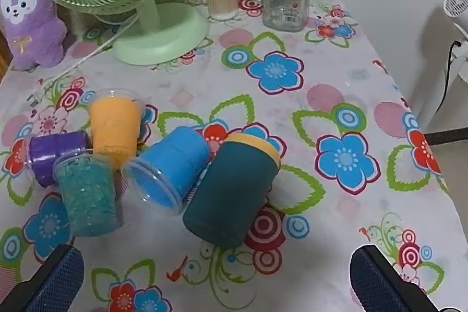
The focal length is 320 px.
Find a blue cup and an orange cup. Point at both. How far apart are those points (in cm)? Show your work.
Blue cup: pixel (169, 172), depth ≈ 31.1 cm
Orange cup: pixel (114, 130), depth ≈ 36.4 cm
Offset in the image plane ≈ 8.8 cm
Depth offset = 36.4 - 31.1 = 5.3 cm
Total distance = sqrt(offset in the image plane^2 + depth offset^2) = sqrt(8.8^2 + 5.3^2) = 10.3 cm
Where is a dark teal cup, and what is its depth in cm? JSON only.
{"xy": [231, 191], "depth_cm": 30.1}
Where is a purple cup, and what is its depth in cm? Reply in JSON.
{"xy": [54, 154], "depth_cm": 34.8}
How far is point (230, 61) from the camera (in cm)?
48.1
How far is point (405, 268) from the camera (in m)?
0.28
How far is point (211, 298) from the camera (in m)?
0.30
